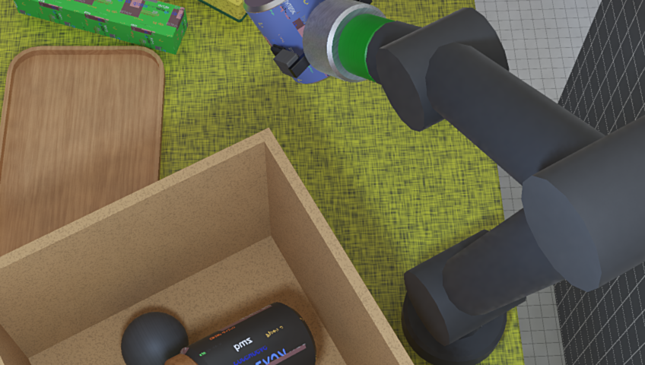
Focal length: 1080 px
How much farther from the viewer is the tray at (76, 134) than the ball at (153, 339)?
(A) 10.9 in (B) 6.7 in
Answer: (B) 6.7 in
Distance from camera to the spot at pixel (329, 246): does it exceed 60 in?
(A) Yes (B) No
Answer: (B) No
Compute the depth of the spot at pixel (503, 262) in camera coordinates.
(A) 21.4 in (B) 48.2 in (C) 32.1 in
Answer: (C) 32.1 in
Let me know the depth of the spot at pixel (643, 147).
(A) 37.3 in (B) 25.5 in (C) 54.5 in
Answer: (B) 25.5 in
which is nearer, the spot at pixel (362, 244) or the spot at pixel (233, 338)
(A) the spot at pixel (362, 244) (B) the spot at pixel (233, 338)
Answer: (B) the spot at pixel (233, 338)
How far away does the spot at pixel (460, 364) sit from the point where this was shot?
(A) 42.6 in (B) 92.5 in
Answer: (A) 42.6 in
